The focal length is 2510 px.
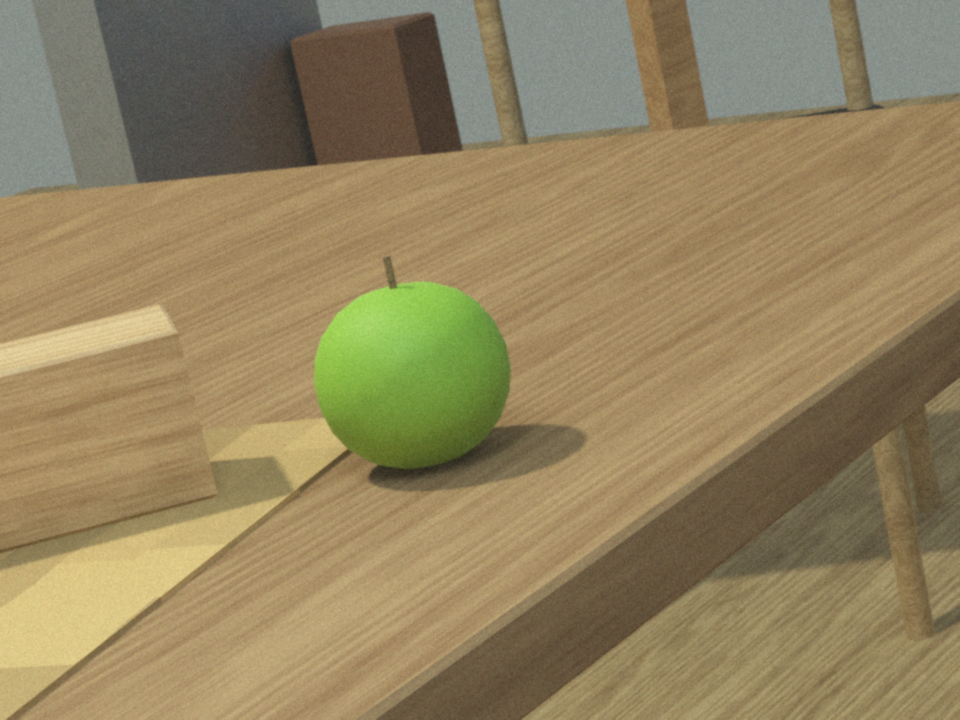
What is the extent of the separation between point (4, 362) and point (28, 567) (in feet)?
0.222

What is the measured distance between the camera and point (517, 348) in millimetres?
909

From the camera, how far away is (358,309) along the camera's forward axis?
2.515ft

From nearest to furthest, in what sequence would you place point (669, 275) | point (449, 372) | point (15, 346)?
point (449, 372)
point (15, 346)
point (669, 275)

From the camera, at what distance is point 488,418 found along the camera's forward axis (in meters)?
0.767

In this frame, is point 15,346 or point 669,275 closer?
point 15,346

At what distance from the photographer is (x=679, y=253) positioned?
1.011 metres

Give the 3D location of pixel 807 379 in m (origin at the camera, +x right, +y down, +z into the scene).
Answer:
(0.103, 0.006, 0.788)

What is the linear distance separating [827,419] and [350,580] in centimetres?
17.3

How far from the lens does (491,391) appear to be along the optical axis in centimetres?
76.3

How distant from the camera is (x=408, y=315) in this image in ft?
2.482

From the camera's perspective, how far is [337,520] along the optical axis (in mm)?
744

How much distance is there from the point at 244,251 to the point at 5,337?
0.461 feet

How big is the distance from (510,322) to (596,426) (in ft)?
0.567

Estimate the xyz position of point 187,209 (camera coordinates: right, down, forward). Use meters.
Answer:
(-0.163, -0.084, 1.395)

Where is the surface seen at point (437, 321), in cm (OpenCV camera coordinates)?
(-1.3, -1.2, 75.7)

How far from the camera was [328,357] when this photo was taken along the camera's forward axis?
0.765 meters

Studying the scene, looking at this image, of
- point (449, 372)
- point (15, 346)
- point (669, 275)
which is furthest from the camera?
point (669, 275)

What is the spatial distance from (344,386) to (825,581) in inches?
76.42

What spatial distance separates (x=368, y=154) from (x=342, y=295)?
1.850 meters

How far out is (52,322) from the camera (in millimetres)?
1149
